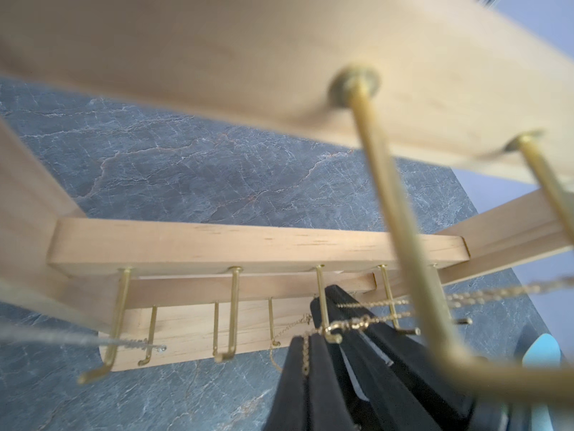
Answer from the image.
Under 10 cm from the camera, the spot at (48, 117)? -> nope
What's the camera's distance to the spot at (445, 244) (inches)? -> It's 5.6 in away.
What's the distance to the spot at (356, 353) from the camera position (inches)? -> The depth is 4.4 in.
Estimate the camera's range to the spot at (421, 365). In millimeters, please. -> Its depth is about 111 mm.
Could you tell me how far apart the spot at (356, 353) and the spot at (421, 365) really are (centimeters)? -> Roughly 3.2 cm in a straight line.
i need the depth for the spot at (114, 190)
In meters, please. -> About 0.276 m.
